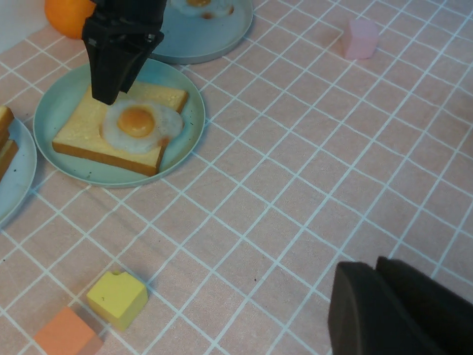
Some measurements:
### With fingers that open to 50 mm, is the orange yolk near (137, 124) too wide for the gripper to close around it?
no

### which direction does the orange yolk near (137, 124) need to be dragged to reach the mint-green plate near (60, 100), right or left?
left

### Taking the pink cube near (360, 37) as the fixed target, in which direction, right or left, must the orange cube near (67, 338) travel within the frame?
right

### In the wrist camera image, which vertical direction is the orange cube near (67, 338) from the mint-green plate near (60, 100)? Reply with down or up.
down

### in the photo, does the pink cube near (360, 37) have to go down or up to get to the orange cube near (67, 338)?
down

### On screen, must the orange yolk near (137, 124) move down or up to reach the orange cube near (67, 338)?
down

